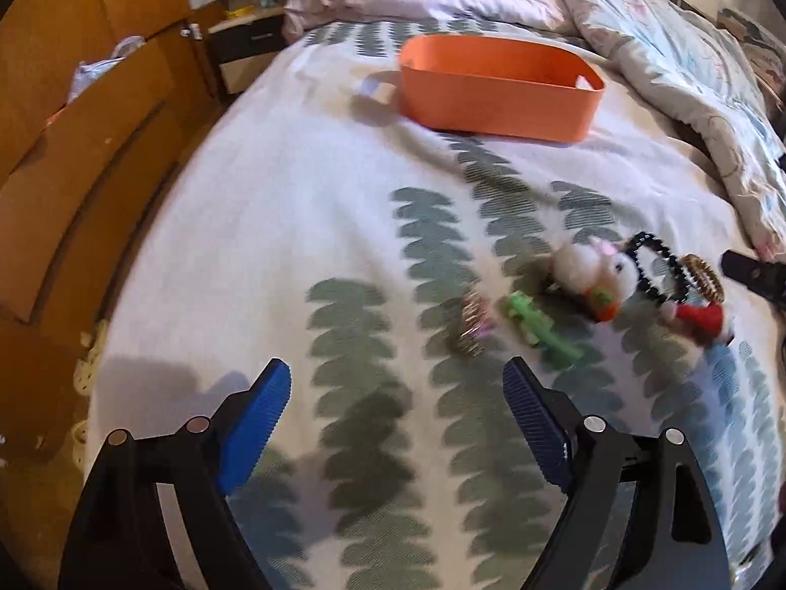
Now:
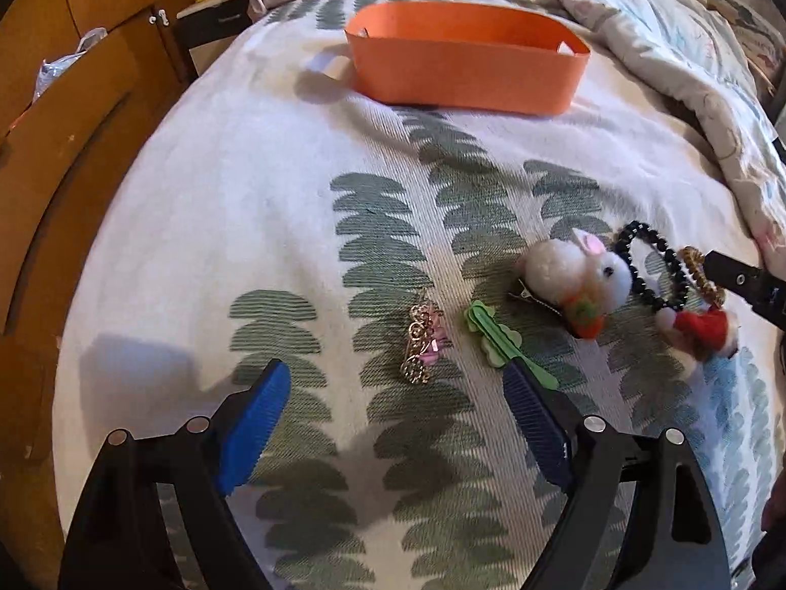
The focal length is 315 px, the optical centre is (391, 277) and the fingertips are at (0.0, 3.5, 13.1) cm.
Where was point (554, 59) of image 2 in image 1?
[574, 94]
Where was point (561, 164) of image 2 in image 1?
[581, 185]
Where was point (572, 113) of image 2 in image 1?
[590, 140]
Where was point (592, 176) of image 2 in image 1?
[607, 194]
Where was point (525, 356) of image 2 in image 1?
[555, 338]
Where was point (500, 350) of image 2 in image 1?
[535, 331]
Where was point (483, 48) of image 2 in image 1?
[514, 83]
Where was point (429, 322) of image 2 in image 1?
[478, 307]
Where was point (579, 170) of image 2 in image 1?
[596, 190]
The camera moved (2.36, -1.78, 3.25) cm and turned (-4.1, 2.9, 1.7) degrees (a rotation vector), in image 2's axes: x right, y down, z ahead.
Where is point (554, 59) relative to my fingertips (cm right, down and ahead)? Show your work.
Same point in image 1: (574, 94)
Lens distortion: too large to triangulate
Depth by eye ≈ 16.0 cm
Right of the camera ≈ 11.5 cm
Down from the camera ≈ -15.4 cm
Offset = (right, down, depth) − fingertips = (11.5, -15.4, 16.0) − (0.0, 3.5, 13.1) = (11.5, -18.9, 2.9) cm
Would the fingertips close on that exact spot? no
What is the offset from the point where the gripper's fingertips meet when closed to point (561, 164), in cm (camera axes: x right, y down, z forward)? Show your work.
Same point in image 1: (581, 185)
Lens distortion: too large to triangulate
Depth by eye ≈ 18.0 cm
Right of the camera ≈ 11.4 cm
Down from the camera ≈ -7.7 cm
Offset = (right, down, depth) − fingertips = (11.4, -7.7, 18.0) − (0.0, 3.5, 13.1) = (11.4, -11.2, 4.9) cm
Would the fingertips close on that exact spot? no
